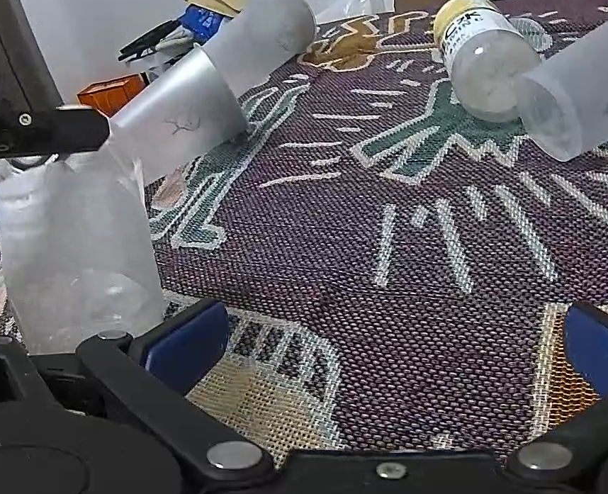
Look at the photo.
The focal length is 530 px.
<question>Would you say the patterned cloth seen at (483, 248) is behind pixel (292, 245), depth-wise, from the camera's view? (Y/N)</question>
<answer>N</answer>
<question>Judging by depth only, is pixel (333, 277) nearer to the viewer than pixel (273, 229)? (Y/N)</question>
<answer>Y</answer>
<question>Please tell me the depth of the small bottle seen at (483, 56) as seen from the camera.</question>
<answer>306mm</answer>
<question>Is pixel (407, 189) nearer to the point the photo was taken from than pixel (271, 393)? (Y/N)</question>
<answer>N</answer>
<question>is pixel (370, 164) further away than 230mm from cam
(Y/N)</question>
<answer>Y</answer>
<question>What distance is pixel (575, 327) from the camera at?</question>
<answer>115mm</answer>
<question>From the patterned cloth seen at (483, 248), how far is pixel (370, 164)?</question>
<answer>118mm</answer>
